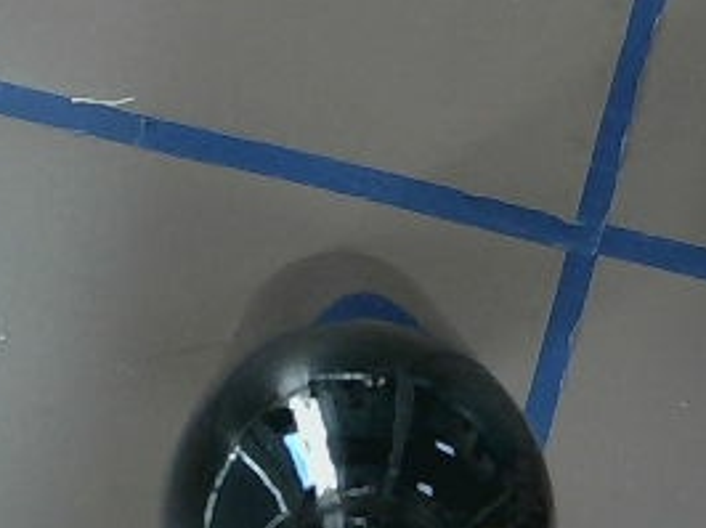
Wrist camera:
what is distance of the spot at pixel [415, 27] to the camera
14.8 inches
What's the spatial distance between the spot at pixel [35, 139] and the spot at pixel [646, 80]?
7.5 inches
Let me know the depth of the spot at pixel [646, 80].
15.2 inches
